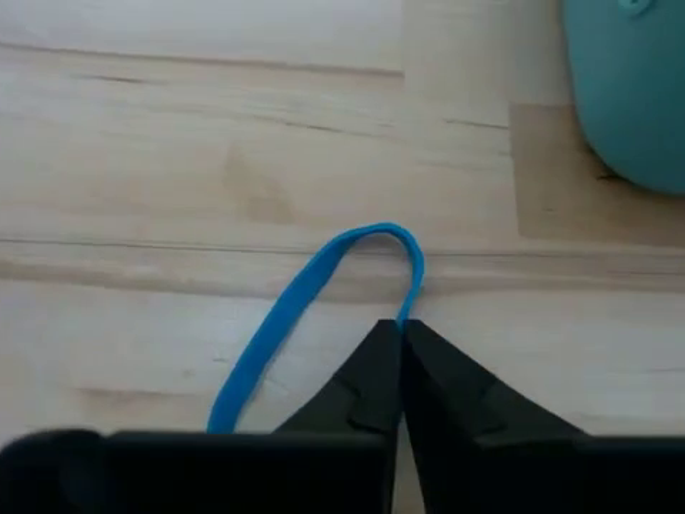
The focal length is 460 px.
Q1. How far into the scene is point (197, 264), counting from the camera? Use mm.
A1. approximately 115 millimeters

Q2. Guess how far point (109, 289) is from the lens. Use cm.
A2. approximately 11.2 centimeters

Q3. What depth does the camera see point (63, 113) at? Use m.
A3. approximately 0.128 meters

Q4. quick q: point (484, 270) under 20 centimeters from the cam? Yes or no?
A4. yes

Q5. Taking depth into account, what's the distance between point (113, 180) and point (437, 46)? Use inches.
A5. approximately 3.9 inches

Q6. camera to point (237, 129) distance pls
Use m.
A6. approximately 0.128 meters

